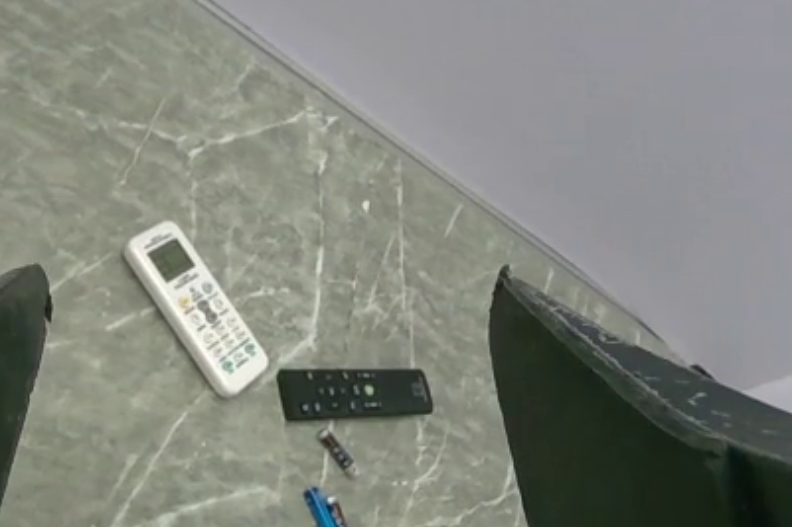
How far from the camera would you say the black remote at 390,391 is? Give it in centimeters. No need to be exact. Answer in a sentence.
The black remote at 390,391 lies at roughly 64 cm from the camera.

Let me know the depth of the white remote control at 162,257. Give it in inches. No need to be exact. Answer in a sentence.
Measured from the camera, the white remote control at 162,257 is 22 in away.

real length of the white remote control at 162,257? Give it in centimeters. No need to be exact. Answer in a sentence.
The physical length of the white remote control at 162,257 comes to roughly 13 cm.

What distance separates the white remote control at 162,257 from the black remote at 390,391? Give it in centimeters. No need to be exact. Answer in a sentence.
Going straight from the white remote control at 162,257 to the black remote at 390,391 covers 22 cm.

